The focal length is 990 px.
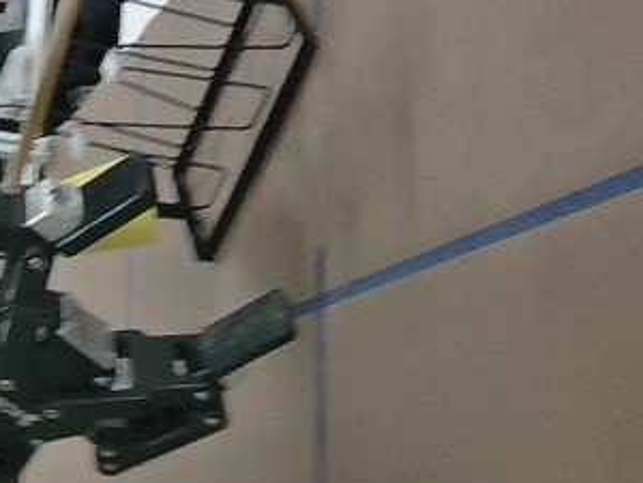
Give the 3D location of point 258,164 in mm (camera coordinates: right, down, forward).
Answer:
(-51, -63, 804)

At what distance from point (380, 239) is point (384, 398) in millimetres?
99

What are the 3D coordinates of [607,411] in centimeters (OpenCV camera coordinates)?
(12.4, 7.4, 45.7)

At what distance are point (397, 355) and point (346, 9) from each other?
0.26m

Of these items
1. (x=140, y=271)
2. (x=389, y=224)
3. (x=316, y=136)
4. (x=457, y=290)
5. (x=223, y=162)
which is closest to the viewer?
(x=457, y=290)

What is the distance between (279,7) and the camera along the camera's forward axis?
0.80 m

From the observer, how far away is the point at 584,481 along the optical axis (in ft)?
1.52

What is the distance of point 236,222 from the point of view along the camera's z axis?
0.83m

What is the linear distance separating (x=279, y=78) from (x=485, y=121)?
266 millimetres

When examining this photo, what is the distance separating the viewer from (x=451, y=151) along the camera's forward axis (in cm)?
58.1

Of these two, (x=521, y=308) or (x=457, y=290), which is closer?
(x=521, y=308)

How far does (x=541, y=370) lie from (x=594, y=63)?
0.488ft

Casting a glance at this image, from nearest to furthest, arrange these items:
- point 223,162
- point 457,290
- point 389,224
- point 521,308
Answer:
point 521,308 → point 457,290 → point 389,224 → point 223,162

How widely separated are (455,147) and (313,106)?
18.2 centimetres

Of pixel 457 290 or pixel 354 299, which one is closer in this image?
pixel 457 290

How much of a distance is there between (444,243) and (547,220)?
0.272ft

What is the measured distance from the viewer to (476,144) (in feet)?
1.84

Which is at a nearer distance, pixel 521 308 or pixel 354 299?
pixel 521 308

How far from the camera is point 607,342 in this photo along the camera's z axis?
0.46m

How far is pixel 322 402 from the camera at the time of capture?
26.49 inches

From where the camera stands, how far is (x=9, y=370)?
38.9cm

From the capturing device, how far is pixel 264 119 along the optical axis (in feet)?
2.62

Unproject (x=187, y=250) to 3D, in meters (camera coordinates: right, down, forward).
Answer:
(-0.125, 0.008, 0.923)
